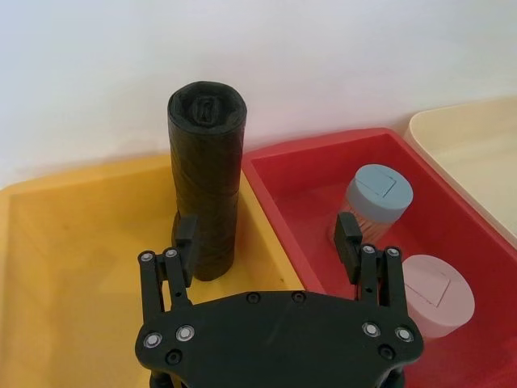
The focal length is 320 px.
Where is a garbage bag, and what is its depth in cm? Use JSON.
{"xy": [206, 178], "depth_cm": 18.5}
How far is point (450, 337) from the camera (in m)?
0.280
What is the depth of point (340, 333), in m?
0.103
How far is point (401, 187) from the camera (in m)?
0.273
